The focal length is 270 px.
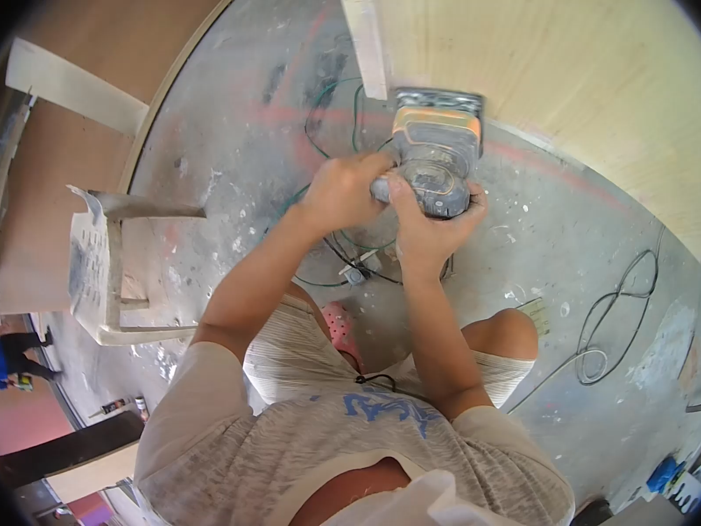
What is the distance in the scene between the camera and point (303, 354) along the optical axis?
1.404ft

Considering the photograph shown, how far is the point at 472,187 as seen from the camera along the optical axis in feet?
0.83

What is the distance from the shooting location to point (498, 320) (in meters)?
0.39

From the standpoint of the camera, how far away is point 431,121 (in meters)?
0.24

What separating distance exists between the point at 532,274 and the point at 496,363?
429 millimetres

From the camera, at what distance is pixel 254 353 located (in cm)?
40.0

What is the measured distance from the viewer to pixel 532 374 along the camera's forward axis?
0.62 meters

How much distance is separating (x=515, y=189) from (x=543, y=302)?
336mm

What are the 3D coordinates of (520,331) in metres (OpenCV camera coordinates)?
(0.262, 0.106, 0.347)

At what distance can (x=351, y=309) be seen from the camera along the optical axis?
0.73 metres

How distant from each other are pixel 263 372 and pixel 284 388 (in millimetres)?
50

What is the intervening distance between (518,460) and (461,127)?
12.83 inches

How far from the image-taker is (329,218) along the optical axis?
0.932 ft

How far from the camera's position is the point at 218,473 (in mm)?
136

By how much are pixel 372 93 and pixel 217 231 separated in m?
0.73

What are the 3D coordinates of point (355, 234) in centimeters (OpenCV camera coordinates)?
(1.2, -7.8, 73.3)

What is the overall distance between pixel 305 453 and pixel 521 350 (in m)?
0.33

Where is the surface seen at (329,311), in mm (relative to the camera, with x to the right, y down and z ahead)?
(-56, 127, 698)
